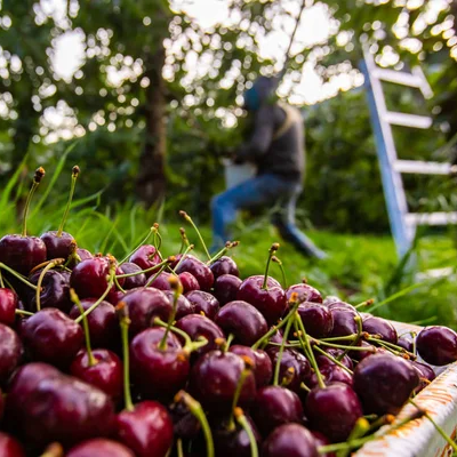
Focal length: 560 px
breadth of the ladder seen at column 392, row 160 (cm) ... 57.0
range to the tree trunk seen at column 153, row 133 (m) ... 4.081
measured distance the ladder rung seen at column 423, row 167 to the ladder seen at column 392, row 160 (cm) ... 28.2
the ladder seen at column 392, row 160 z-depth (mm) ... 4316
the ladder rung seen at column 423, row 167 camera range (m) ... 4.383
